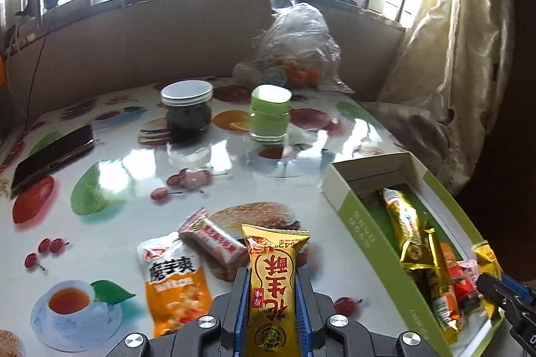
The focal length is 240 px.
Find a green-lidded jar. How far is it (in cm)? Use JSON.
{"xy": [270, 115], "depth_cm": 28.0}
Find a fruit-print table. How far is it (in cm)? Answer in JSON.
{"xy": [115, 195], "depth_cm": 22.5}
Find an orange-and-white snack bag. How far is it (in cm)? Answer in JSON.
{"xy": [175, 284], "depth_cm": 17.0}
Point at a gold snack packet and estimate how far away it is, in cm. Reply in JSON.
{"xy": [272, 288], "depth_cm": 10.5}
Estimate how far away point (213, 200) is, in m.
0.24
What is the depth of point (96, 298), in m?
0.15
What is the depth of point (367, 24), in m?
0.47
